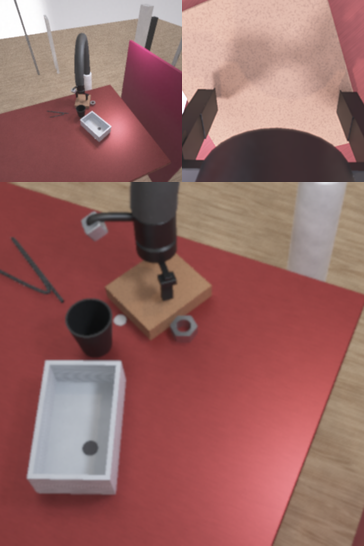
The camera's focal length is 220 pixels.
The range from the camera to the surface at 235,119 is 174 millimeters.
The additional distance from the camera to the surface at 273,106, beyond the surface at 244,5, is 31 millimeters.
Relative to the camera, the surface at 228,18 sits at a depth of 139 millimeters.
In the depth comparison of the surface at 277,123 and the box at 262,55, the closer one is the box at 262,55.
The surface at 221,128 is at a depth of 179 millimeters.
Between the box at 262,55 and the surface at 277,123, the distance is 55 millimeters.
